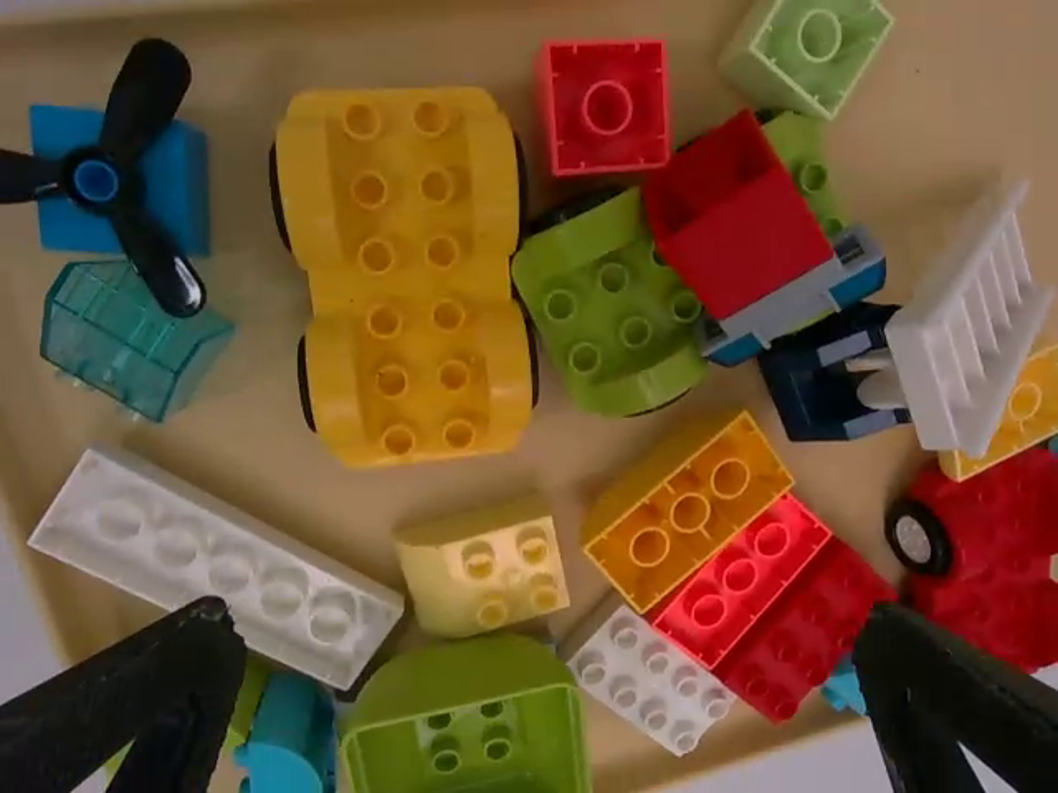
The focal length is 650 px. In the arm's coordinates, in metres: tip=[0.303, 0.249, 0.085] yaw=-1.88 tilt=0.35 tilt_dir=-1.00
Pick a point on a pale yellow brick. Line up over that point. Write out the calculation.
Pale yellow brick: pixel (483, 567)
Spot straight below the gripper: (471, 465)
Gap right in the picture ≈ 0.002 m
Gap up in the picture ≈ -0.033 m
Picture right, in the arm's axes = (cos(yaw), sin(yaw)) = (cos(-1.88), sin(-1.88)) = (-0.304, -0.953)
Picture up, in the arm's axes = (-sin(yaw), cos(yaw)) = (0.953, -0.304)
Move = gap right · picture right + gap up · picture up = 0.002 · (-0.304, -0.953) + (-0.033) · (0.953, -0.304) = (-0.032, 0.008) m
New position = tip + move = (0.303, 0.249) + (-0.032, 0.008) = (0.271, 0.257) m
Length of the move = √((-0.032)² + 0.008²) = 0.033 m
Lined up before moving (within 0.02 m)? 0.033 ≥ 0.02, so no
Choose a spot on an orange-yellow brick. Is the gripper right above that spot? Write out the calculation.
Orange-yellow brick: pixel (686, 512)
Spot straight below the gripper: (471, 465)
Gap right in the picture ≈ 0.068 m
Gap up in the picture ≈ -0.021 m
Picture right, in the arm's axes = (cos(yaw), sin(yaw)) = (cos(-1.88), sin(-1.88)) = (-0.304, -0.953)
Picture up, in the arm's axes = (-sin(yaw), cos(yaw)) = (0.953, -0.304)
Move = gap right · picture right + gap up · picture up = 0.068 · (-0.304, -0.953) + (-0.021) · (0.953, -0.304) = (-0.041, -0.058) m
New position = tip + move = (0.303, 0.249) + (-0.041, -0.058) = (0.262, 0.191) m
Length of the move = √((-0.041)² + (-0.058)²) = 0.071 m
Lined up (within 0.02 m)? 0.071 ≥ 0.02, so no
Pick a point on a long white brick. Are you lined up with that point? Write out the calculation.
Long white brick: pixel (217, 564)
Spot straight below the gripper: (471, 465)
Gap right in the picture ≈ -0.072 m
Gap up in the picture ≈ -0.026 m
Picture right, in the arm's axes = (cos(yaw), sin(yaw)) = (cos(-1.88), sin(-1.88)) = (-0.304, -0.953)
Picture up, in the arm's axes = (-sin(yaw), cos(yaw)) = (0.953, -0.304)
Move = gap right · picture right + gap up · picture up = -0.072 · (-0.304, -0.953) + (-0.026) · (0.953, -0.304) = (-0.003, 0.077) m
New position = tip + move = (0.303, 0.249) + (-0.003, 0.077) = (0.300, 0.326) m
Length of the move = √((-0.003)² + 0.077²) = 0.077 m
Lined up (within 0.02 m)? 0.077 ≥ 0.02, so no
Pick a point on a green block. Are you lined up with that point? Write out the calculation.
Green block: pixel (463, 726)
Spot straight below the gripper: (471, 465)
Gap right in the picture ≈ -0.005 m
Gap up in the picture ≈ -0.087 m
Picture right, in the arm's axes = (cos(yaw), sin(yaw)) = (cos(-1.88), sin(-1.88)) = (-0.304, -0.953)
Picture up, in the arm's axes = (-sin(yaw), cos(yaw)) = (0.953, -0.304)
Move = gap right · picture right + gap up · picture up = -0.005 · (-0.304, -0.953) + (-0.087) · (0.953, -0.304) = (-0.081, 0.031) m
New position = tip + move = (0.303, 0.249) + (-0.081, 0.031) = (0.222, 0.280) m
Length of the move = √((-0.081)² + 0.031²) = 0.087 m
Lined up (within 0.02 m)? 0.087 ≥ 0.02, so no
